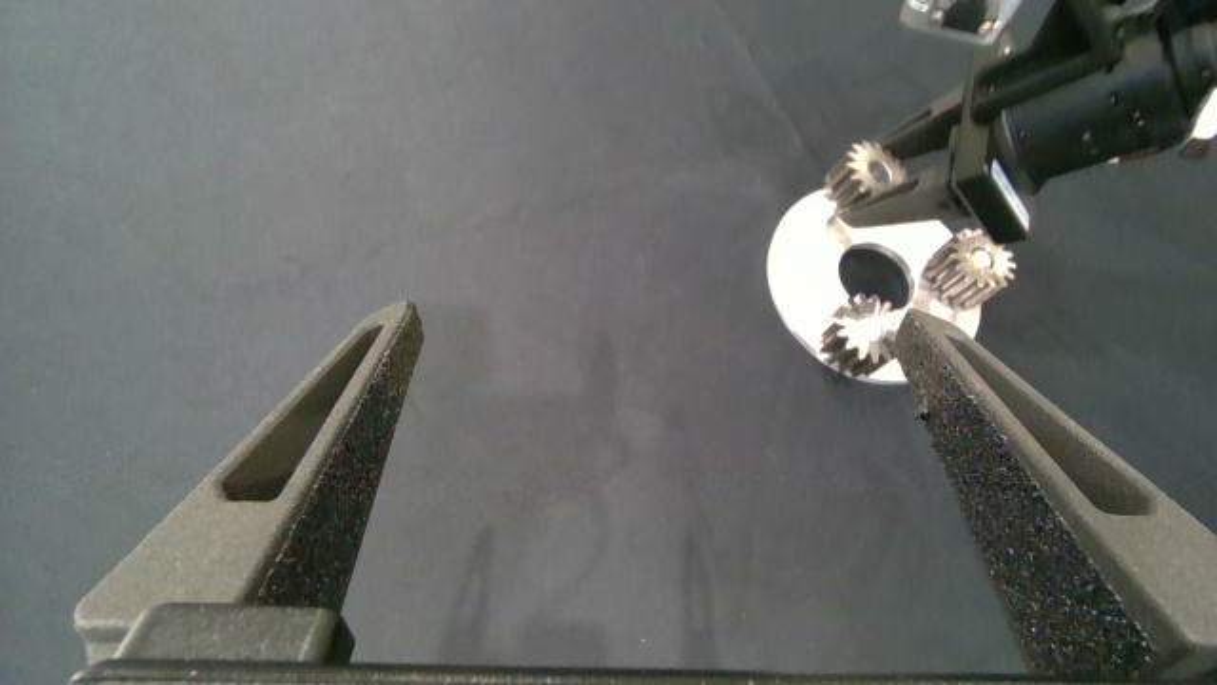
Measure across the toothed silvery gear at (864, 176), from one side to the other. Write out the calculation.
Real size: about 3.0 cm
Edges: (852, 148), (872, 195)
Size in the image = sqrt((872 - 852)^2 + (195 - 148)^2) = 51 px
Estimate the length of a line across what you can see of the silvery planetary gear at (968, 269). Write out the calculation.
Real size: about 3.9 cm
Edges: (943, 244), (993, 294)
Size in the image = sqrt((993 - 943)^2 + (294 - 244)^2) = 71 px
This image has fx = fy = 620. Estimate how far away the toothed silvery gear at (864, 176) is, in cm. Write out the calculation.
Depth = focal length * real size / size in the image = 620 * 3.0 / 51 = 36.5 cm
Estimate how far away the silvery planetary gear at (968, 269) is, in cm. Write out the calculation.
Depth = focal length * real size / size in the image = 620 * 3.9 / 71 = 34.1 cm
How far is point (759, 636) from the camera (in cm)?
30.3
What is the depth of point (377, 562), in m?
0.297
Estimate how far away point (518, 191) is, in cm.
38.7
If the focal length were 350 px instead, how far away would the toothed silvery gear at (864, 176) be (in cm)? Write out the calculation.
Depth = focal length * real size / size in the image = 350 * 3.0 / 51 = 20.6 cm
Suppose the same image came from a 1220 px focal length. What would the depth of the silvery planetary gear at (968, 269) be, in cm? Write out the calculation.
Depth = focal length * real size / size in the image = 1220 * 3.9 / 71 = 67.0 cm
